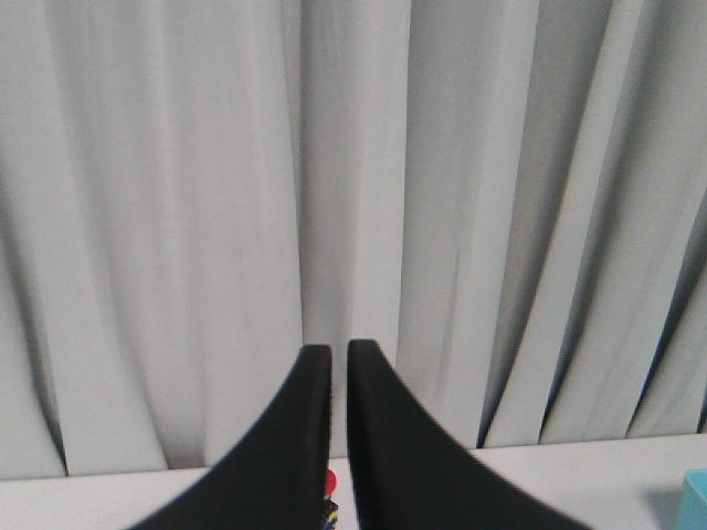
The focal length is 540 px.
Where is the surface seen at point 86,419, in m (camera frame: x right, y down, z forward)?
(-0.299, 0.200, 0.611)

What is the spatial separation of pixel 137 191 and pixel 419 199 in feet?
0.915

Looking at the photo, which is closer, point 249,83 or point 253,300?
point 249,83

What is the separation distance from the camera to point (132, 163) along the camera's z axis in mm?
506

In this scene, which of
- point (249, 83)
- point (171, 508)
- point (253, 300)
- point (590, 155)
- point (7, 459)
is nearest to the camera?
point (171, 508)

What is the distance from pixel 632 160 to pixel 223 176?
0.418 m

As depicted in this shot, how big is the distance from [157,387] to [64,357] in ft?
0.348

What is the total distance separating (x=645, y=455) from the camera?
2.367 ft

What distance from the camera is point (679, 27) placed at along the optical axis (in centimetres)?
50.9

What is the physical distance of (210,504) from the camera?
0.206 ft

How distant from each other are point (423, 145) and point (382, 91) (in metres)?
0.084

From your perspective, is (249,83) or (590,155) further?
(590,155)

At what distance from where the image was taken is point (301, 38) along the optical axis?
48.5 centimetres

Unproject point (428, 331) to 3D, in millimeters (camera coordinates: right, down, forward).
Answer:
(86, 106, 630)

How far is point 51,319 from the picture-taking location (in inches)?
21.38

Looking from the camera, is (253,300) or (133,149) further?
(253,300)

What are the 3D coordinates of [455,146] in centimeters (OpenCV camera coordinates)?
(9.8, -9.1, 52.2)

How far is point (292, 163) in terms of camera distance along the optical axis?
509 mm

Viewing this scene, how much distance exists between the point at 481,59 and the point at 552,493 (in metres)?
0.517

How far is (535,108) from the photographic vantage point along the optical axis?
539mm

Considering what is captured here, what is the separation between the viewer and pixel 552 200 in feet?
1.844

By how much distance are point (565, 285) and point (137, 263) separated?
0.454 metres

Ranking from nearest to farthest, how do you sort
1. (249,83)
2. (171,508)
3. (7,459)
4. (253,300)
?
(171,508) → (249,83) → (253,300) → (7,459)
